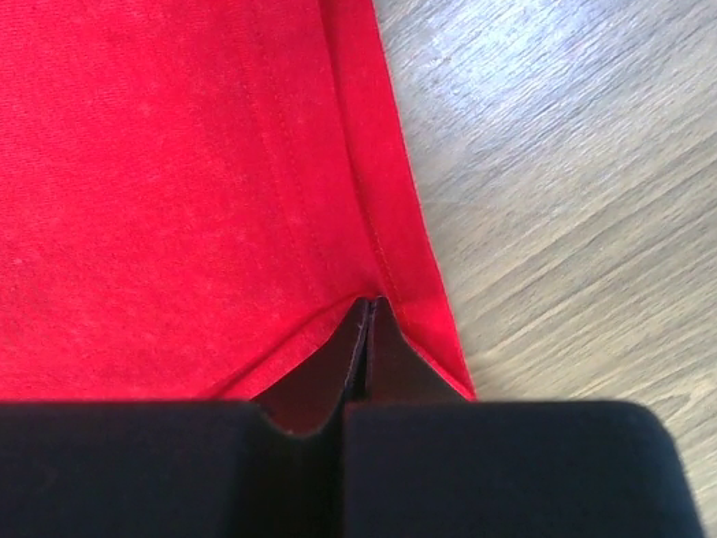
The axial distance from the jaws to the red hem near (396, 251) is 1 centimetre.
